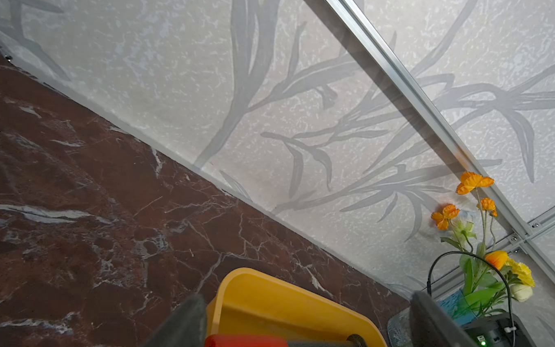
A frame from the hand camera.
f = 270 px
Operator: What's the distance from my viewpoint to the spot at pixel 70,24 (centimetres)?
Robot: approx. 43.9 cm
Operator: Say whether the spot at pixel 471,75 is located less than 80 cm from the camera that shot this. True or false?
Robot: true
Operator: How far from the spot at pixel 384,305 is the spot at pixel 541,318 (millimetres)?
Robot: approx. 377 mm
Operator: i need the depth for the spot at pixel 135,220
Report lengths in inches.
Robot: approx. 16.1 in
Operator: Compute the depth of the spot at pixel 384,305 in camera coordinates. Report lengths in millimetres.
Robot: approx. 734 mm
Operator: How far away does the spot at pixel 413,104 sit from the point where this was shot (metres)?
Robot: approx. 0.483 m
